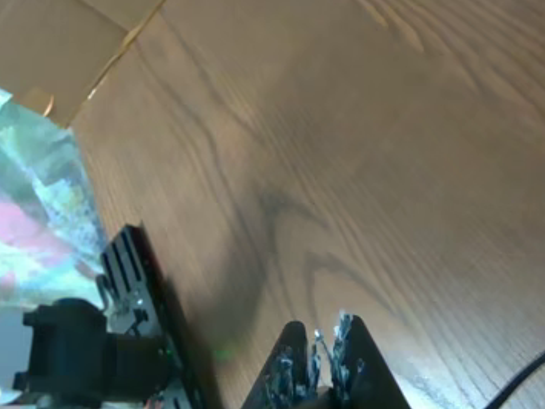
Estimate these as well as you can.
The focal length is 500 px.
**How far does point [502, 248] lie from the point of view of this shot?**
Approx. 36 centimetres

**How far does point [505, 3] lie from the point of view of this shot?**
Approx. 42 centimetres

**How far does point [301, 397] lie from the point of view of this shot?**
Approx. 7 centimetres

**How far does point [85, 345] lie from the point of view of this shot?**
Approx. 45 centimetres

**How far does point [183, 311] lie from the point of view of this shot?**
Approx. 56 centimetres

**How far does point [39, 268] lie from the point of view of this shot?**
Approx. 114 centimetres

